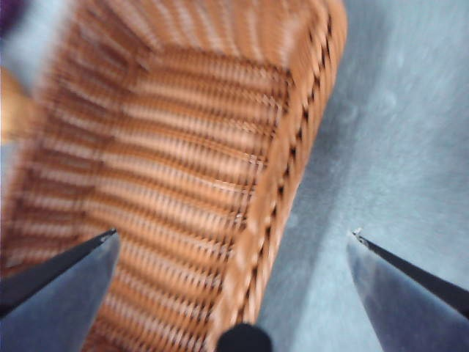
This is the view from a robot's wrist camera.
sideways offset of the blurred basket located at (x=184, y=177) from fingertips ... 0.042 m left
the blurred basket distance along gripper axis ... 0.117 m
